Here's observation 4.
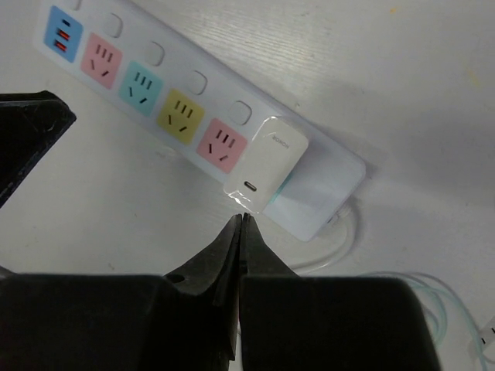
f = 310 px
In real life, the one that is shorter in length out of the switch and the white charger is the switch.
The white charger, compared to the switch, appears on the right side in the image.
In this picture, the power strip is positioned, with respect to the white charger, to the left.
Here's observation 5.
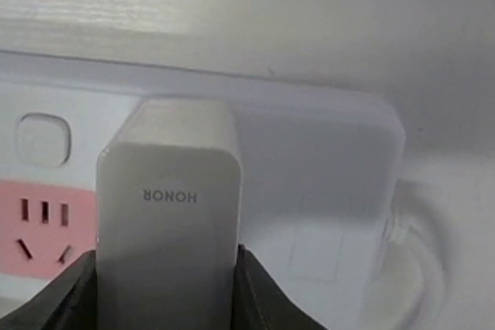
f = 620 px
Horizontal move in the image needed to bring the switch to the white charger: right.
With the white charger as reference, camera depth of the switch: farther.
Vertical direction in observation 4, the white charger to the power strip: up.
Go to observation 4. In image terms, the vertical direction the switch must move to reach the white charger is down.
